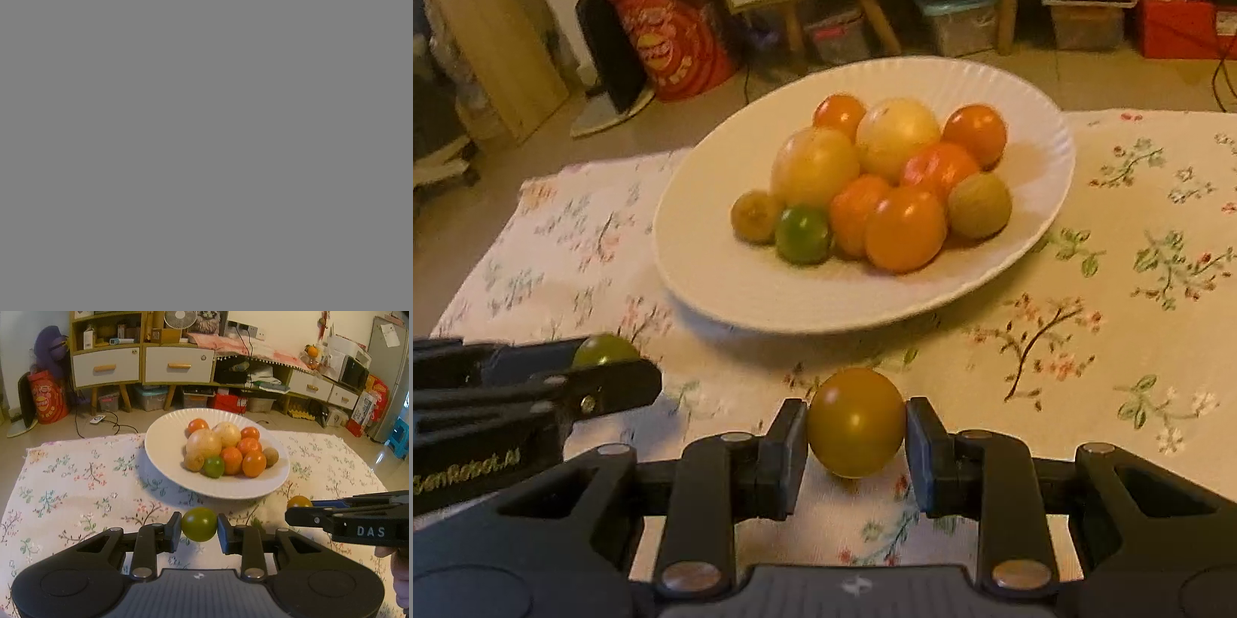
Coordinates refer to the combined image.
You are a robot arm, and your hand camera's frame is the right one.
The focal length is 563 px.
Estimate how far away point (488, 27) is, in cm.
131.3
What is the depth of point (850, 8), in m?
1.050
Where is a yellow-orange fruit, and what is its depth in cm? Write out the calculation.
Location: (856, 423)
Opposite edges: (856, 367), (856, 479)
Size in the image = 479 − 367 = 112 px
Real size ≈ 2.9 cm
Depth = focal length × real size / size in the image = 563 × 2.9 / 112 = 14.6 cm
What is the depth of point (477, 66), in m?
1.310
